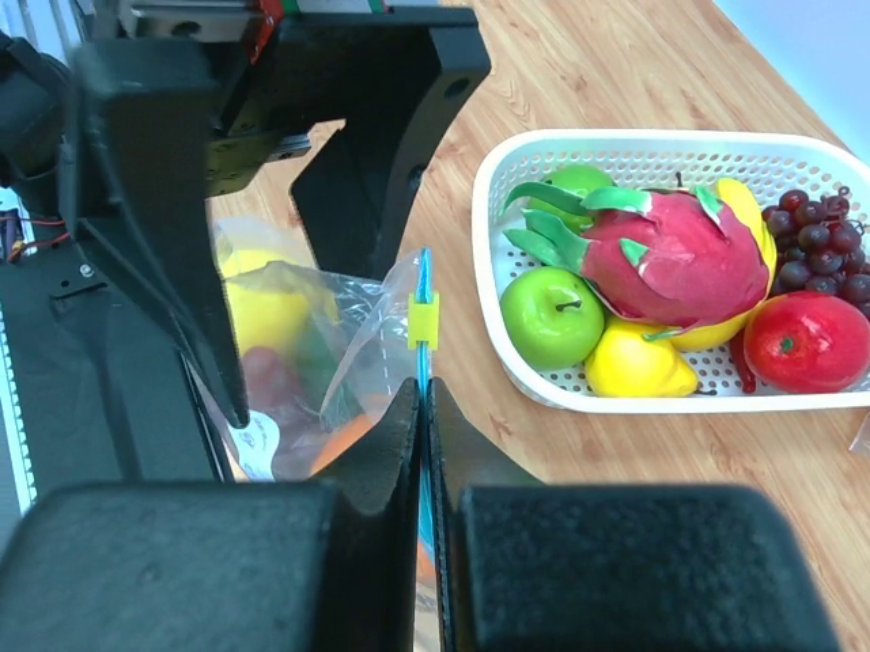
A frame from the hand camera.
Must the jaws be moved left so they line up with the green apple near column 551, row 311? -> no
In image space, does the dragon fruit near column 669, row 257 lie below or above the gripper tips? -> above
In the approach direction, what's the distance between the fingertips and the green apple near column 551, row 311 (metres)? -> approximately 0.176 m
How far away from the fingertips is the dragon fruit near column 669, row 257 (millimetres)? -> approximately 242 mm
